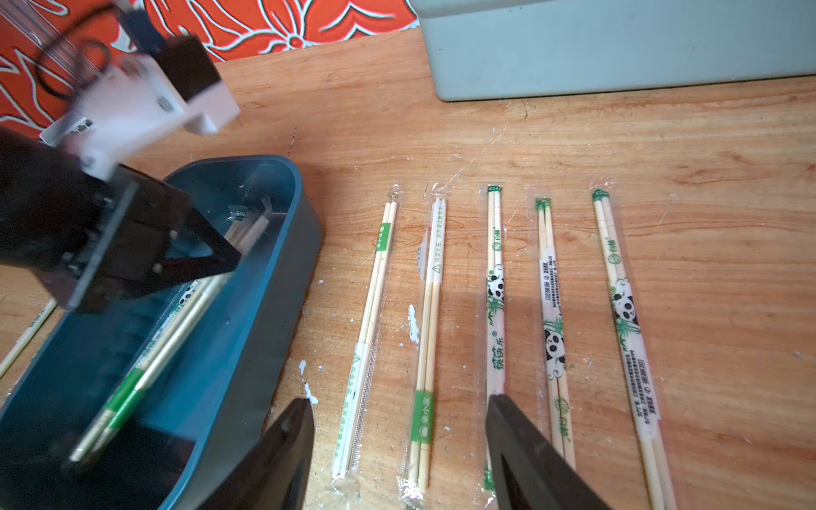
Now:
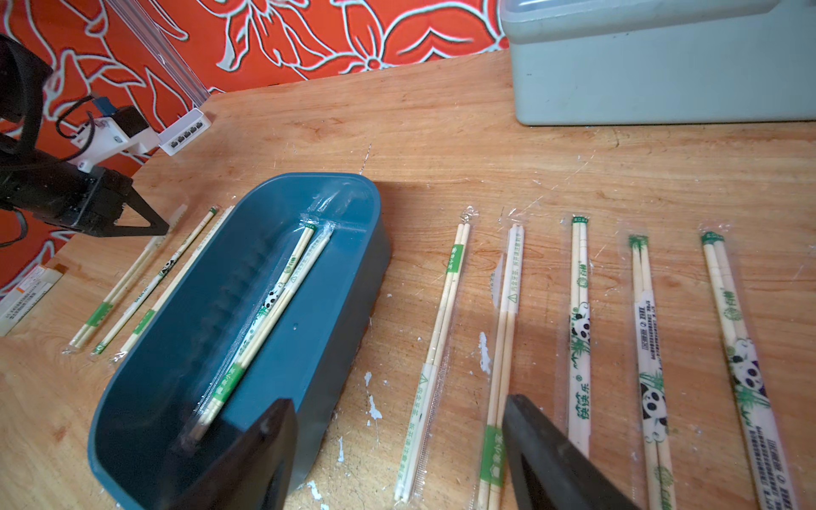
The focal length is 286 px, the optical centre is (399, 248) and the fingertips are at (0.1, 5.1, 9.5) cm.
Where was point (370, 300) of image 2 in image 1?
[302, 288]
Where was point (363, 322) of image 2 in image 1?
[295, 311]
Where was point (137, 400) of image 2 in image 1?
[38, 428]
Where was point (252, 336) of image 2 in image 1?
[160, 335]
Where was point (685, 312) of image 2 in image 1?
[580, 262]
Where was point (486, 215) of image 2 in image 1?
[412, 192]
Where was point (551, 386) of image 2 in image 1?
[472, 345]
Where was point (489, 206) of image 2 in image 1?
[414, 183]
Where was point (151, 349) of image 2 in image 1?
[51, 372]
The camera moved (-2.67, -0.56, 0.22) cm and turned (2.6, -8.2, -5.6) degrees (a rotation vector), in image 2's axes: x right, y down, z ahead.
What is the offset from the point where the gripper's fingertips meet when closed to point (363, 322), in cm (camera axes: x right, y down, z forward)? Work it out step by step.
Match in image 1: (295, 311)
Lens distortion: small
Without the rotation = (295, 311) rotated by (-2.6, 8.2, 5.6) degrees = (332, 314)
Disparity in x = 332 - 363 = -31 px
Pixels from centre = 332 - 399 = -67 px
Depth = (focal length × move right - pixels from centre × move ahead) / disparity = (286 × (-2.67) - (-67) × 0.22) / (-31) = (-763.62 - (-14.74)) / (-31) = -748.88 / (-31) = 24.2 cm
Right of the camera ≈ -3.0 cm
Down from the camera ≈ 5.8 cm
From the fingertips = (right, down, depth) - fingertips = (-3.0, 5.8, 24.2) - (0.1, 5.1, 9.5) = (-3.1, 0.7, 14.7) cm
Between the fingers? no
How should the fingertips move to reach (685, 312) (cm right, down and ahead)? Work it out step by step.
Match in image 1: (580, 262)
Lens distortion: small
Without the rotation = (580, 262) rotated by (-2.6, 8.2, 5.6) degrees = (641, 299)
Disparity in x = 641 - 685 = -44 px
Pixels from centre = 641 - 399 = 242 px
Depth = (focal length × move right - pixels from centre × move ahead) / disparity = (286 × (-2.67) - 242 × 0.22) / (-44) = (-763.62 - 53.24) / (-44) = -816.86 / (-44) = 18.6 cm
Right of the camera ≈ 18.7 cm
Down from the camera ≈ 3.9 cm
From the fingertips = (right, down, depth) - fingertips = (18.7, 3.9, 18.6) - (0.1, 5.1, 9.5) = (18.6, -1.2, 9.1) cm
Between the fingers? no
